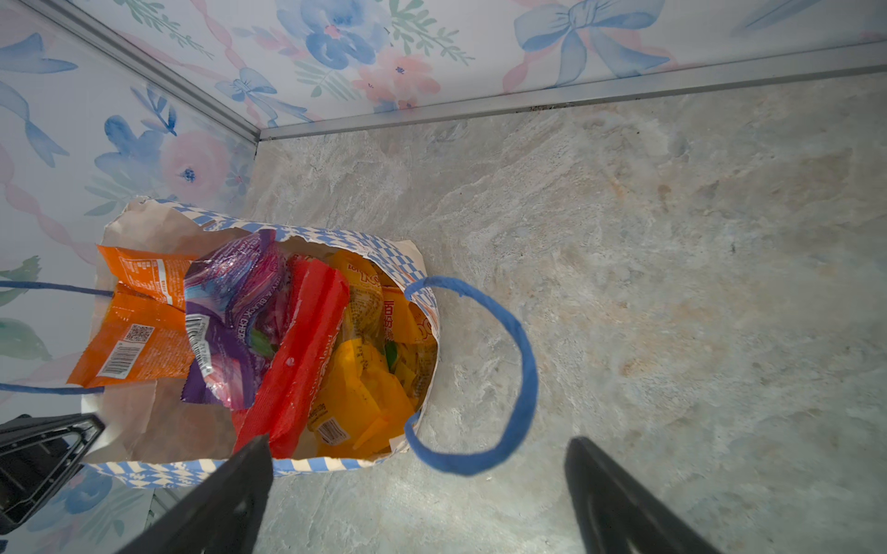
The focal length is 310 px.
Measured sideways from the fingers, the position of the orange pouch at column 140, row 349 is 0.242 m to the left.
The distance between the lens and the red pack is 0.211 m.
The TCP must translate sideways to align with the red pack, by 0.102 m to the left.
